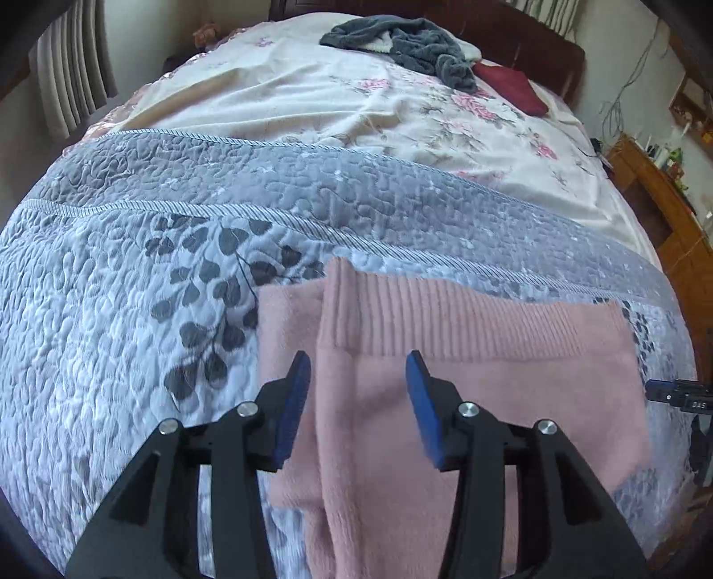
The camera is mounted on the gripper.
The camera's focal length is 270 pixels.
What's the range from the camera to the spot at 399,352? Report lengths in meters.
About 0.195 meters.
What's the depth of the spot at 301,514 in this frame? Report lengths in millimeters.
The camera is 134 millimeters from the spot at 301,514.
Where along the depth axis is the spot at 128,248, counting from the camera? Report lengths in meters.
0.195 meters.
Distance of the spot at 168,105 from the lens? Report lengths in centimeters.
It's roughly 31.6 centimeters from the lens.
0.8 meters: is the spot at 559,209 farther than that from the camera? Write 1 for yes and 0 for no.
0
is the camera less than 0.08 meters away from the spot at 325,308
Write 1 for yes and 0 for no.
0
